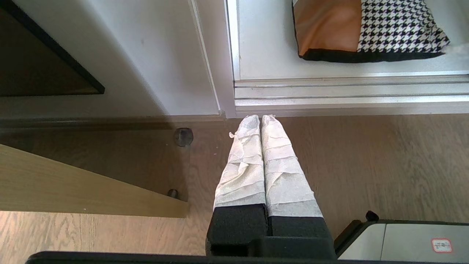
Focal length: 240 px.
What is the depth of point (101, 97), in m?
0.61
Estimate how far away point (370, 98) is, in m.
0.73
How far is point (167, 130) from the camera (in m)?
0.79
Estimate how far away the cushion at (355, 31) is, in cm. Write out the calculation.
Physical size ≈ 39.6 cm
Edges: (294, 31), (443, 31)
Size in the image = 443 − 294 = 149 px
Depth = focal length × physical size / size in the image = 240 × 39.6 / 149 = 63.8 cm
